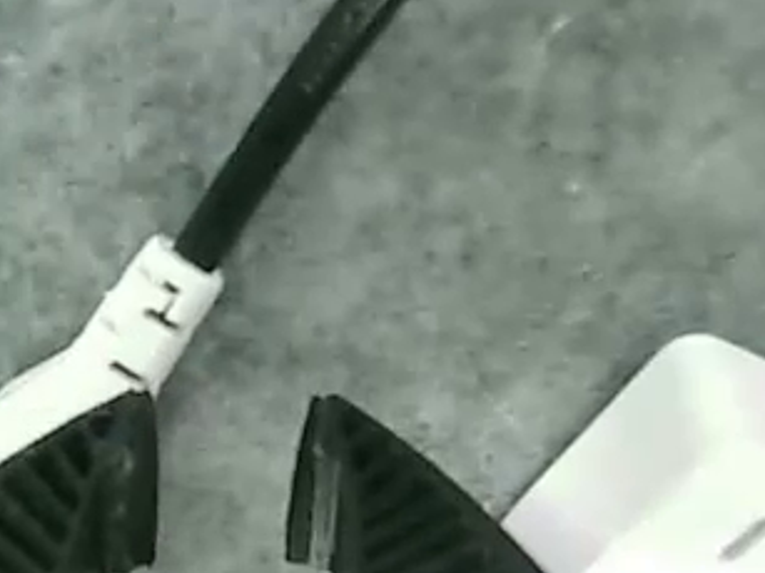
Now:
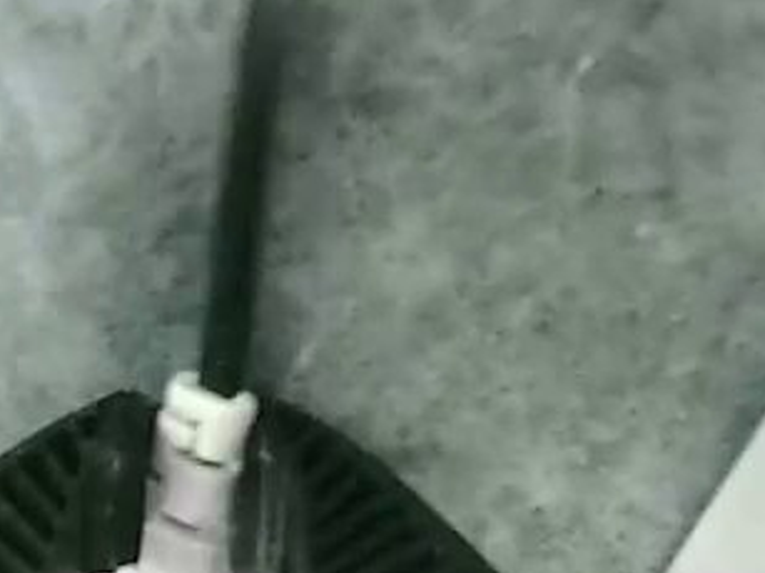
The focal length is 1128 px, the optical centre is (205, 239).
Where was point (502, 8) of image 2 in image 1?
out of view
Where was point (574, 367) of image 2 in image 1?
[482, 300]
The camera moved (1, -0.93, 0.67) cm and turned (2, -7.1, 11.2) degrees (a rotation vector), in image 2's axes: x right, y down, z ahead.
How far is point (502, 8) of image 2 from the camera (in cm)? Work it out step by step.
Same point in image 1: out of view, so can't triangulate
Estimated depth: about 10.0 cm
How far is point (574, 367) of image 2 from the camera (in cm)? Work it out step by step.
Same point in image 1: (482, 300)
Lens distortion: small
Corrected for the turn = (482, 300) rotated by (-2, 7.1, -11.2) degrees = (646, 271)
Shift in y = 271 - 367 = -96 px
Pixels from centre = 271 - 239 = 32 px
Depth = (focal length * move down - pixels from centre * move ahead) / shift = (1128 * (-0.93) - 32 * 0.67) / (-96) = (-1049.04 - 21.44) / (-96) = -1070.48 / (-96) = 11.2 cm
